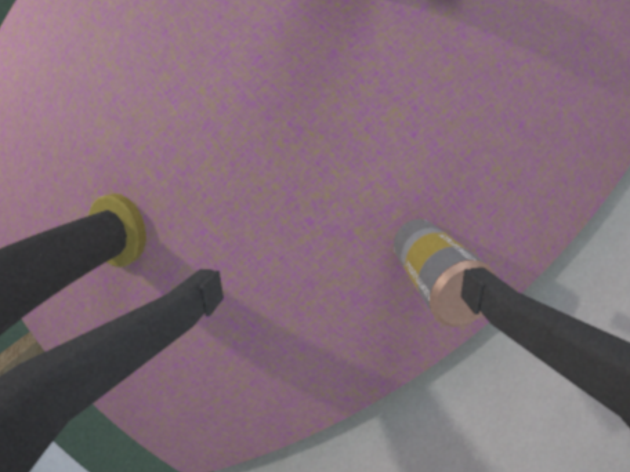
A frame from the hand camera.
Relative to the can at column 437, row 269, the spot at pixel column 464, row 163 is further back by 9.3 cm.
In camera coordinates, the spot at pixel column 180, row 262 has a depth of 33.5 cm.
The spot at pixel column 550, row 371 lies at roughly 26.0 cm from the camera.
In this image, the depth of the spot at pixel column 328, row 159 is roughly 29.3 cm.
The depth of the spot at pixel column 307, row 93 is 27.6 cm.
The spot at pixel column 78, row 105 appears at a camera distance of 28.8 cm.
